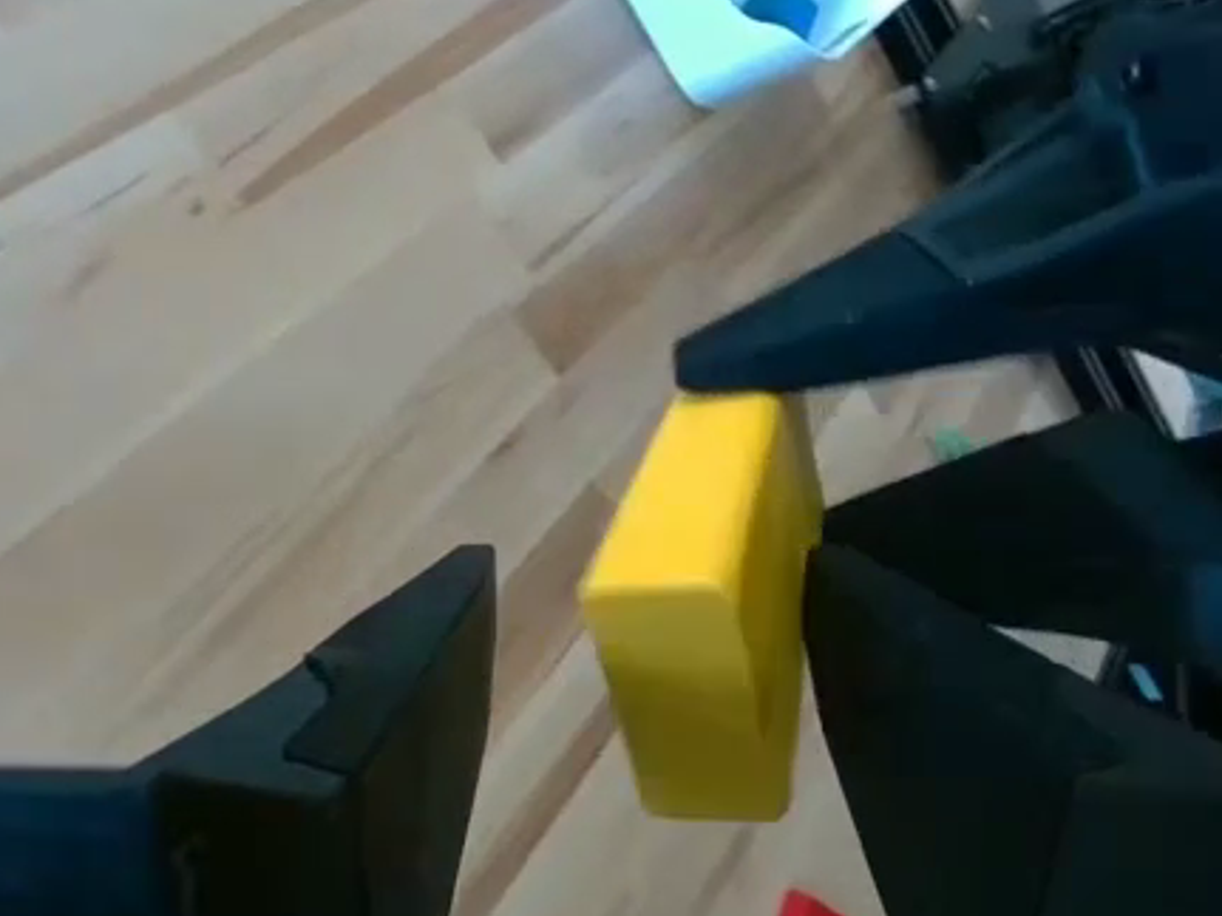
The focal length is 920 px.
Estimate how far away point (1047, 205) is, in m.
0.122
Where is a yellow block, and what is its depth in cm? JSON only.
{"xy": [696, 579], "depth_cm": 8.3}
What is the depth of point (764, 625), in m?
0.092
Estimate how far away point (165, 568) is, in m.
0.314
